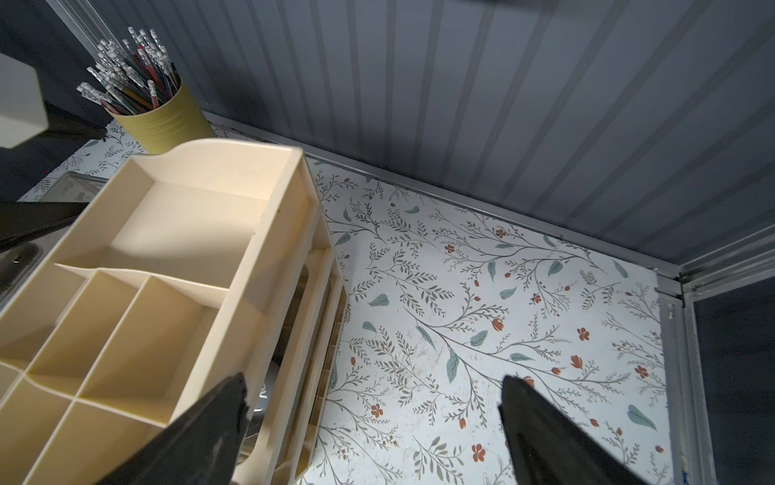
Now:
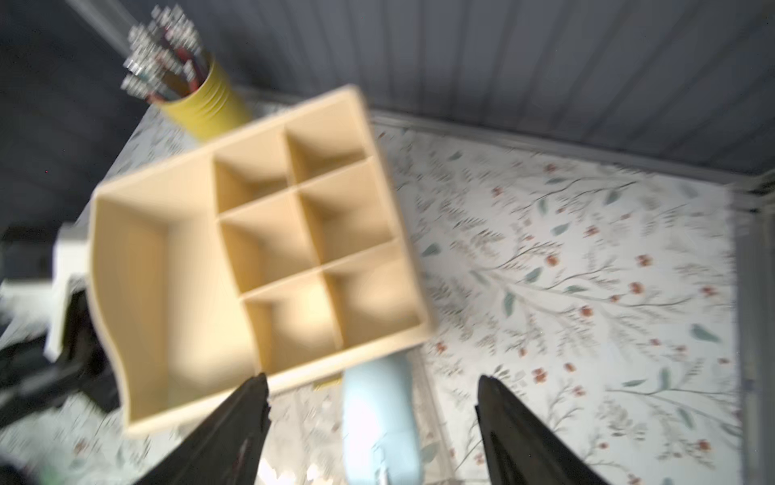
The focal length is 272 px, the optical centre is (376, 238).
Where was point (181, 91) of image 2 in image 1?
[142, 105]
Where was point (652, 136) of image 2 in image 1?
[589, 217]
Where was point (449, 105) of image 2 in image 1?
[412, 163]
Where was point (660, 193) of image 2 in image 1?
[597, 269]
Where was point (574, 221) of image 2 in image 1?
[520, 287]
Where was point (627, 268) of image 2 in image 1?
[568, 340]
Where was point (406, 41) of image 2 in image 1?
[374, 100]
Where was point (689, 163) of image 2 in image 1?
[621, 246]
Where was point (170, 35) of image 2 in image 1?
[140, 53]
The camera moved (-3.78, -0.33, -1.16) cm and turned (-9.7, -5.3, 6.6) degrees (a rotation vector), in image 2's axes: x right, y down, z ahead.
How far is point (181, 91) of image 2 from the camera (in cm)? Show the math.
Match in image 1: (142, 105)
Lens distortion: small, but non-square pixels can throw off triangulation
Depth ~ 40.5 cm
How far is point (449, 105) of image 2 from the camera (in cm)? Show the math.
Match in image 1: (412, 163)
Lens distortion: small, but non-square pixels can throw off triangulation
Depth ~ 48.5 cm
